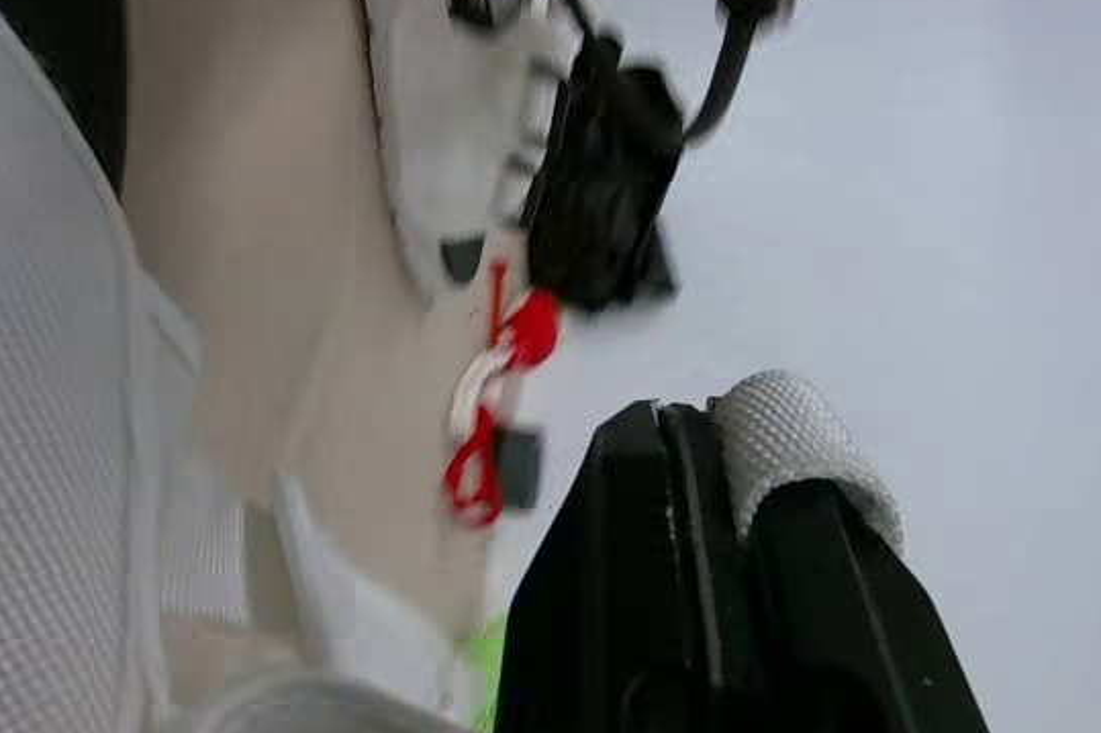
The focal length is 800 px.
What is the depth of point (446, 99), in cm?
29.1
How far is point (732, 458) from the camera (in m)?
0.073
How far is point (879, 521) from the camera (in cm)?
6.8
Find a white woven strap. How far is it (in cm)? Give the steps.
Location: (793, 440)
Edges: (729, 488), (865, 458)
Span in the image = √((865 - 729)² + (488 - 458)²) = 139 px
Physical span ≈ 1.2 cm
Distance from the camera = focal length · physical span / span in the image = 800 · 1.2 / 139 = 6.9 cm
